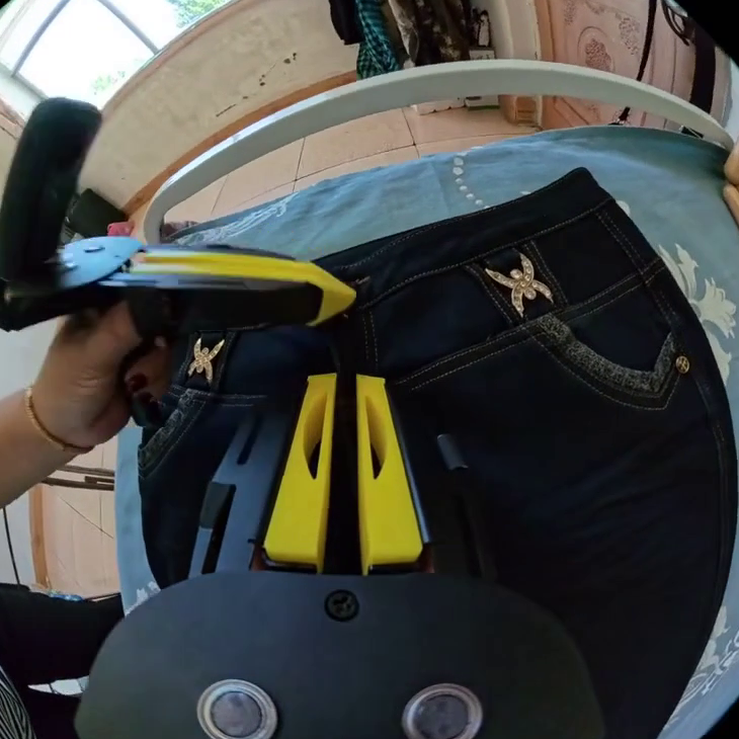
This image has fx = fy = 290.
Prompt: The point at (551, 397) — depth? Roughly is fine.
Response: Roughly 120 mm

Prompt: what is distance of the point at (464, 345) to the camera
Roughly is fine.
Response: Roughly 137 mm

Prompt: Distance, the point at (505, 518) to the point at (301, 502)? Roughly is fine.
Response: Roughly 92 mm

